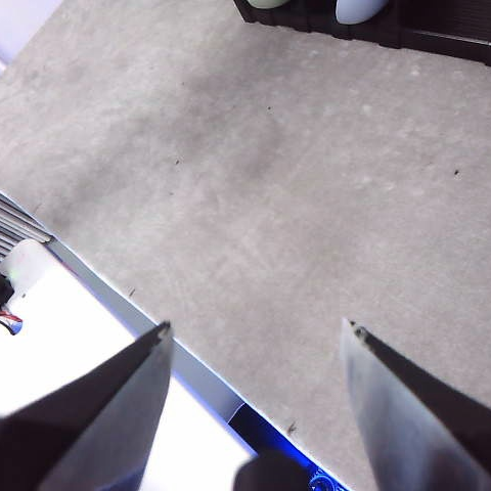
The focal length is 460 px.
Euclidean distance to the rack at (461, 32) from fingertips = 16.0 inches
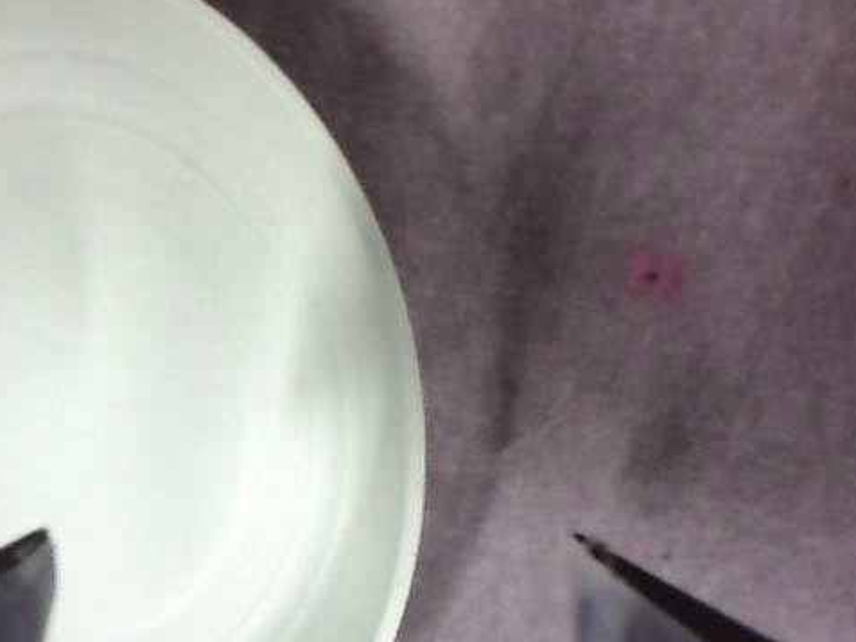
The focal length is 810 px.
Euclidean distance to the pale green plate at (76, 327) from fingertips = 3.7 inches
